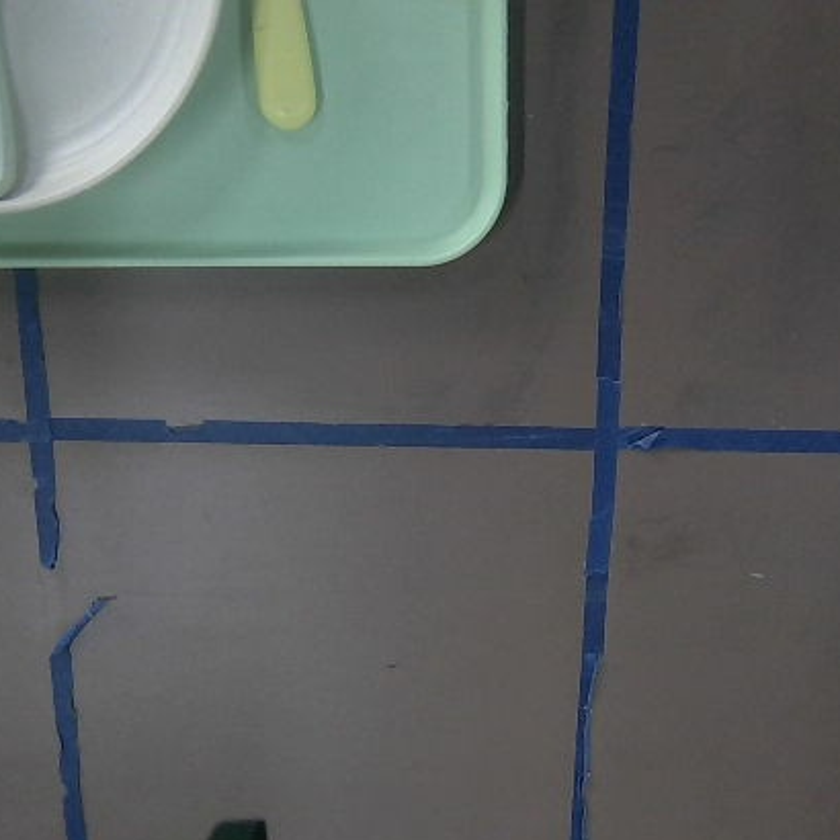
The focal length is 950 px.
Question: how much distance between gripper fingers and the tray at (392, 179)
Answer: 0.29 m

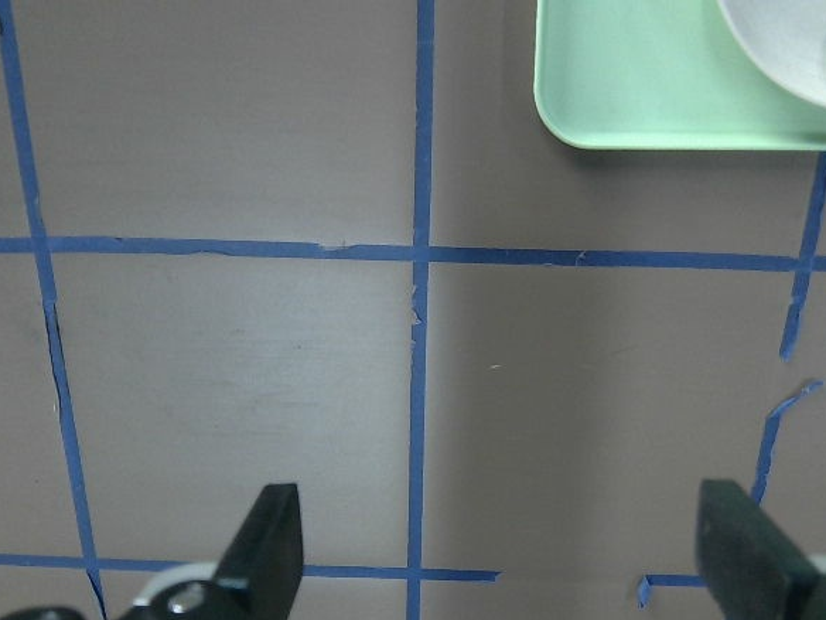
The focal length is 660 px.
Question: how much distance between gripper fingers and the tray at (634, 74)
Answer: 0.30 m

